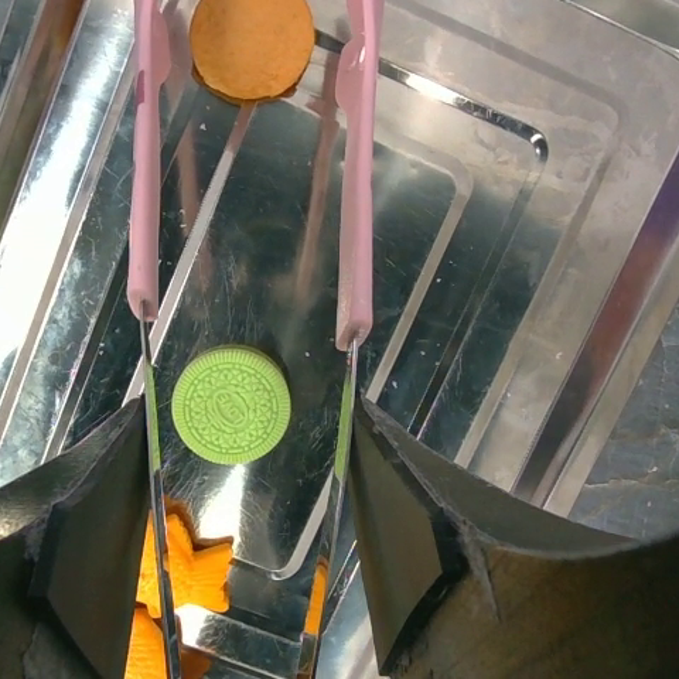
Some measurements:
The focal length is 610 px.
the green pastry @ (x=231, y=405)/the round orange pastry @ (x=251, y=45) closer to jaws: The green pastry
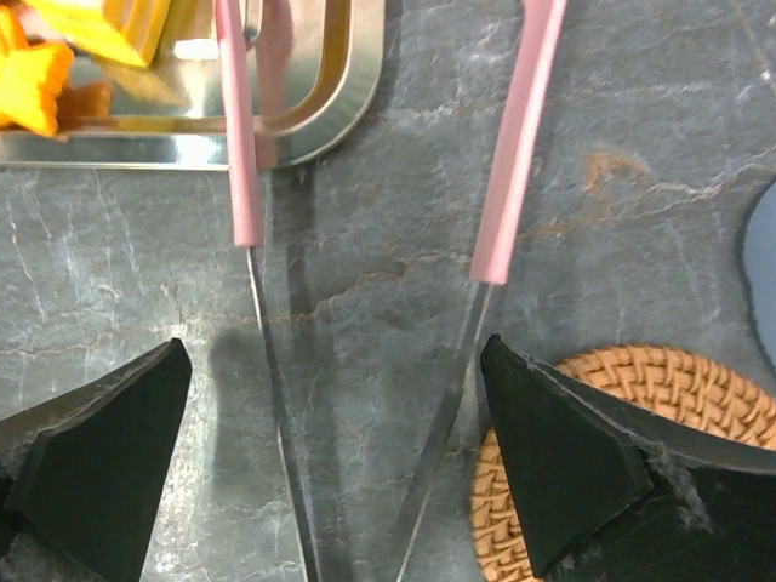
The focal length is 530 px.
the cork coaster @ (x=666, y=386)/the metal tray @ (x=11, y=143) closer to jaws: The cork coaster
